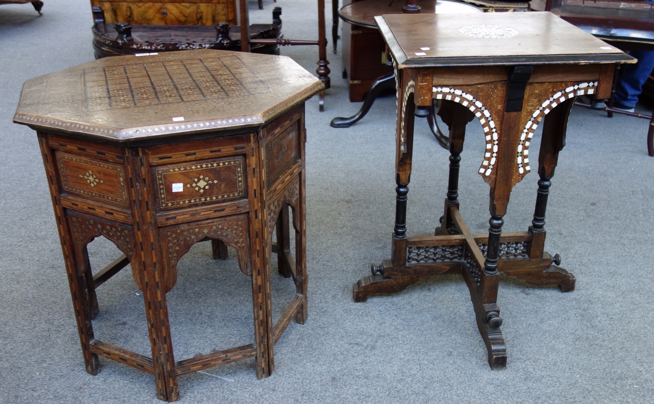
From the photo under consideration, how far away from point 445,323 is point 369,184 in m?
1.12

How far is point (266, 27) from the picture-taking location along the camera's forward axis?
4293 millimetres

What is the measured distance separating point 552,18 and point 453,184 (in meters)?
0.73

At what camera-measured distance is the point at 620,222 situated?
2.78 meters

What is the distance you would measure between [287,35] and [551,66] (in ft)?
14.5

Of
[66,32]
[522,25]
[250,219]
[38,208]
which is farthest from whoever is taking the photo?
[66,32]

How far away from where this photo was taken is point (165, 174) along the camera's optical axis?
1529mm

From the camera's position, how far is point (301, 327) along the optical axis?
214 centimetres

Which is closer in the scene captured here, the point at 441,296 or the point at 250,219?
the point at 250,219

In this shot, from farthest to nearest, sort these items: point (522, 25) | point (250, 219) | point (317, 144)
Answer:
1. point (317, 144)
2. point (522, 25)
3. point (250, 219)

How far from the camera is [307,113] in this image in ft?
13.5

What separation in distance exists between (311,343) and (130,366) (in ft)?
1.93

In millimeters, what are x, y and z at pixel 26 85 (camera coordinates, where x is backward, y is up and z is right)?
(-1795, 349, -897)

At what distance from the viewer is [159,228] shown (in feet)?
5.21

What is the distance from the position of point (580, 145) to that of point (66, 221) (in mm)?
2966

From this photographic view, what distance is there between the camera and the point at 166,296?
7.55ft

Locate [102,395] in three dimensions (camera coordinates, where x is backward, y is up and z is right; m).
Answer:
(-1.84, -0.59, -0.69)

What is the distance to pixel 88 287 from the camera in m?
2.11

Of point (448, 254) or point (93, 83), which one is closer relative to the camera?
point (93, 83)

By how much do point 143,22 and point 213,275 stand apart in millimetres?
2625

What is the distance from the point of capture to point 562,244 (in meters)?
2.61

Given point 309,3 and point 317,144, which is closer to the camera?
point 317,144

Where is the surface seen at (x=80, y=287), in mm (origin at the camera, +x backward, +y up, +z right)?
(-1837, -262, -755)
